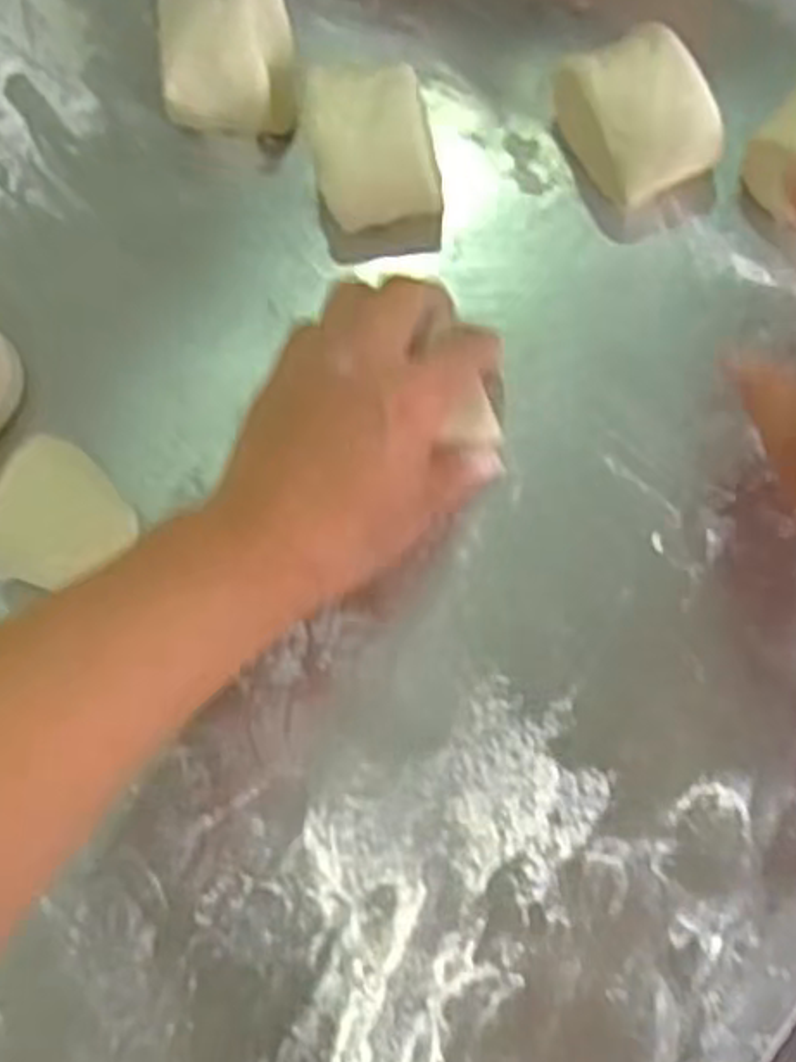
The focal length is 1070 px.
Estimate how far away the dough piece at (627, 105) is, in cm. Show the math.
Edges: (576, 53), (655, 199)
Physical size ≈ 7.4 cm
Size in the image = √((655 − 576)² + (199 − 53)²) = 166 px
Depth = focal length × physical size / size in the image = 1070 × 7.4 / 166 = 47.7 cm
